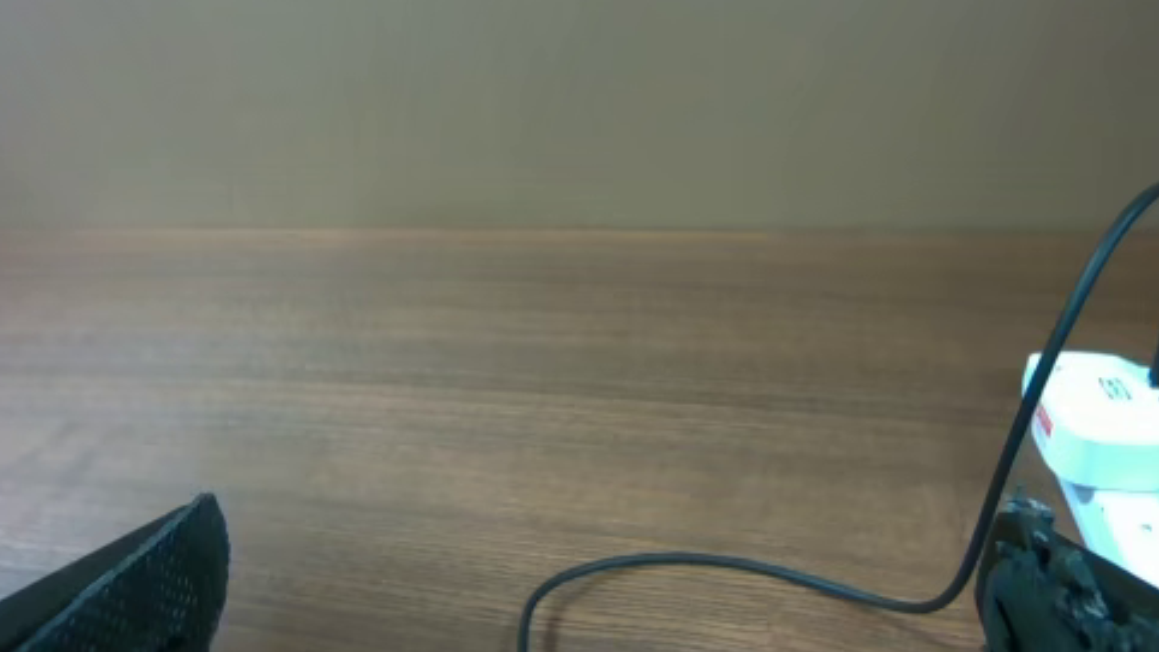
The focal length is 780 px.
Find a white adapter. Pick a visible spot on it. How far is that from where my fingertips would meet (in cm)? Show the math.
Where the fingertips would meet: pixel (603, 547), depth ≈ 9.5 cm
White adapter: pixel (1128, 434), depth ≈ 30.0 cm
Forward = object depth - fingertip depth = 30.0 - 9.5 = 20.5 cm
Right of the fingertips ≈ 20.3 cm
Down from the fingertips ≈ 3.3 cm
Total distance = sqrt(forward^2 + right^2 + down^2) = sqrt(20.5^2 + 20.3^2 + 3.3^2) = 29.0 cm
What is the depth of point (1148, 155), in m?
0.556
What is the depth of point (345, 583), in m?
0.330
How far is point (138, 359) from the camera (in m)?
0.518
